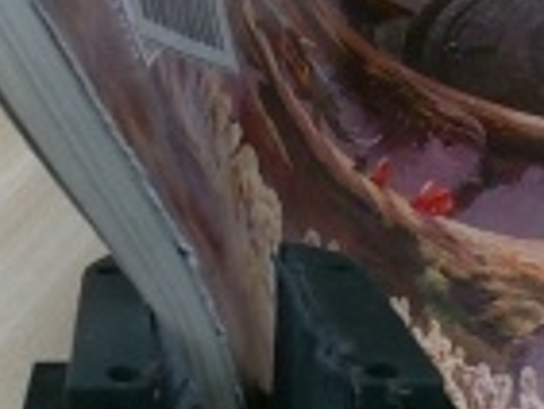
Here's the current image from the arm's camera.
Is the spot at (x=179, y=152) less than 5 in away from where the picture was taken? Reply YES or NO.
YES
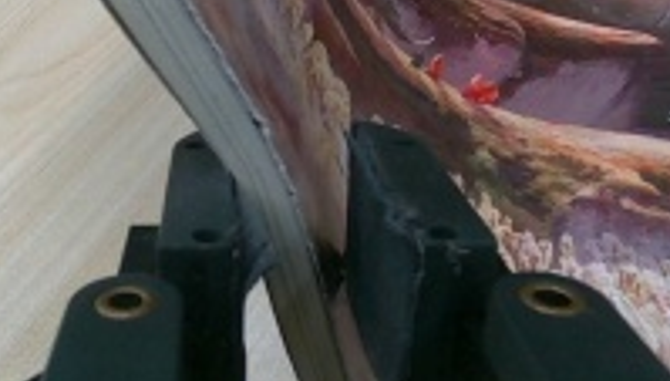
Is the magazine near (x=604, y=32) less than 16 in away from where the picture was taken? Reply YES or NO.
YES
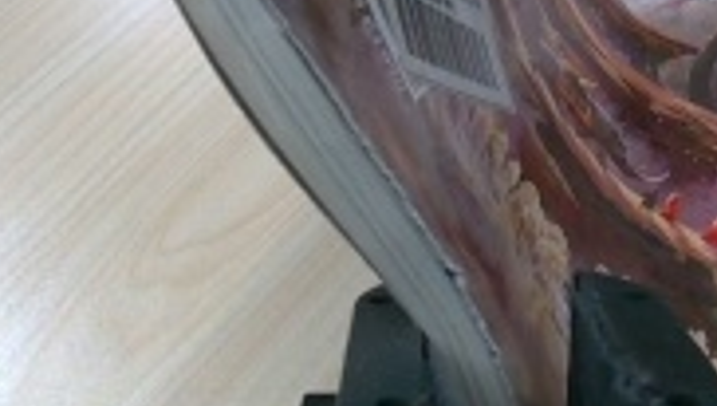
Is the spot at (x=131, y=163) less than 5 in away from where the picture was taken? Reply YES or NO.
NO
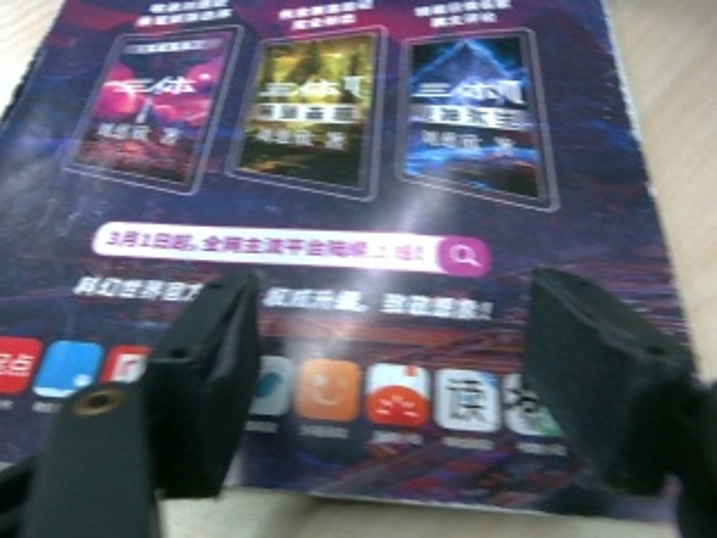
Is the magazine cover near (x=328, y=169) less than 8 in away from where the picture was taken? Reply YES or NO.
YES
